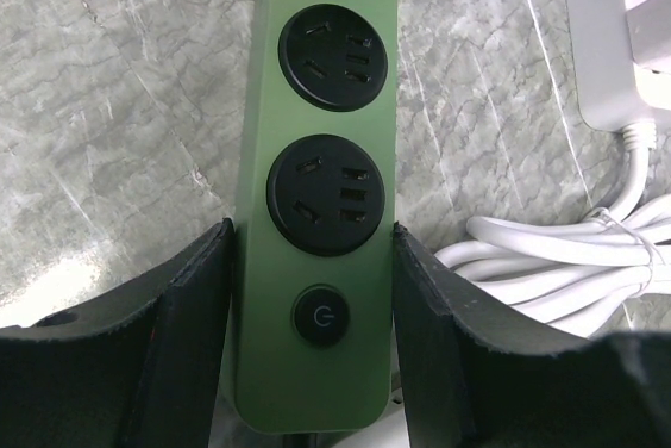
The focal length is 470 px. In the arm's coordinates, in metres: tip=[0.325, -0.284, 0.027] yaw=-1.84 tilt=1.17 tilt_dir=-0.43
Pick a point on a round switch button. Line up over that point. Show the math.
Round switch button: at (320, 311)
Going straight down, the gripper lands at: (315, 238)
Offset right in the image ≈ -0.004 m
Offset up in the image ≈ -0.022 m
Image right, in the arm's axes = (cos(yaw), sin(yaw)) = (cos(-1.84), sin(-1.84)) = (-0.266, -0.964)
Image up, in the arm's axes = (-sin(yaw), cos(yaw)) = (0.964, -0.266)
Move = offset right × image right + offset up × image up = -0.004 × (-0.266, -0.964) + (-0.022) × (0.964, -0.266) = (-0.020, 0.010) m
Goal = tip + move = (0.325, -0.284) + (-0.020, 0.010) = (0.305, -0.274) m
Distance to move = √((-0.020)² + 0.010²) = 0.022 m
Lined up before moving (within 0.02 m)? 0.022 ≥ 0.02, so no
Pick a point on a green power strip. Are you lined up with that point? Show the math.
Green power strip: at (307, 352)
Going straight down, the gripper lands at: (315, 238)
Offset right in the image ≈ -0.006 m
Offset up in the image ≈ -0.033 m
Image right, in the arm's axes = (cos(yaw), sin(yaw)) = (cos(-1.84), sin(-1.84)) = (-0.266, -0.964)
Image up, in the arm's axes = (-sin(yaw), cos(yaw)) = (0.964, -0.266)
Move = offset right × image right + offset up × image up = -0.006 × (-0.266, -0.964) + (-0.033) × (0.964, -0.266) = (-0.030, 0.015) m
Goal = tip + move = (0.325, -0.284) + (-0.030, 0.015) = (0.295, -0.269) m
Distance to move = √((-0.030)² + 0.015²) = 0.034 m
Lined up (within 0.02 m)? 0.034 ≥ 0.02, so no
